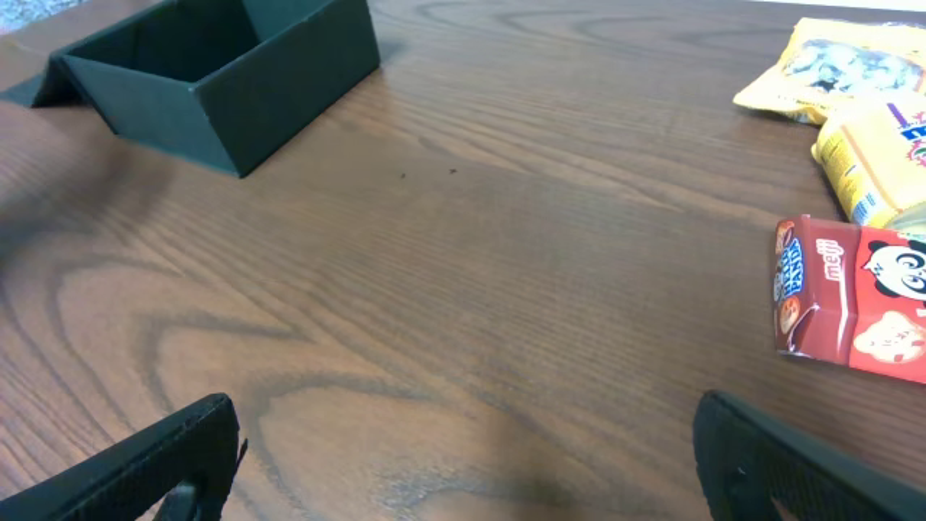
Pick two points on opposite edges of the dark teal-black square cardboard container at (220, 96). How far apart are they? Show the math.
True span ~ 24.2 cm
Edges: (75, 88), (350, 88)
Span in the image = 350 - 75 = 275 px
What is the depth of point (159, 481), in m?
0.072
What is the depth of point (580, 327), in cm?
25.3
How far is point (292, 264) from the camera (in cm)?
30.9
